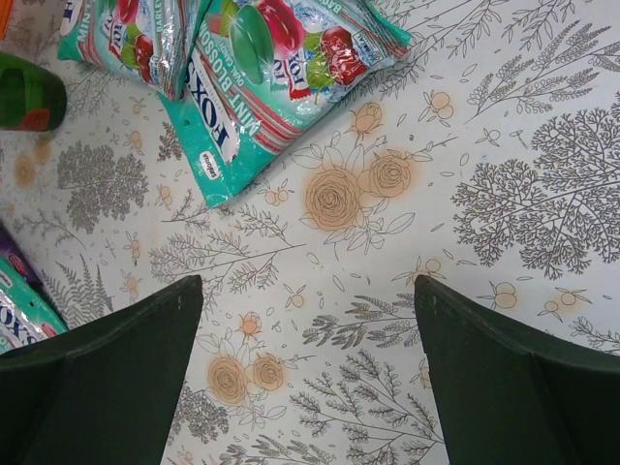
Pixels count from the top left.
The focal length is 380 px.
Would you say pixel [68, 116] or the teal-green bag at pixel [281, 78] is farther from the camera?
pixel [68, 116]
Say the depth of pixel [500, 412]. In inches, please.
approx. 3.2in
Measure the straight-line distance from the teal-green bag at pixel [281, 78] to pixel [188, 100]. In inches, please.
approx. 3.8in
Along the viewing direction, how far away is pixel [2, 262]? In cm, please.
approx. 39.2cm
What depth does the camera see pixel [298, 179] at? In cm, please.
approx. 26.6cm
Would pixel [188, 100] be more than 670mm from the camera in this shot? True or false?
false
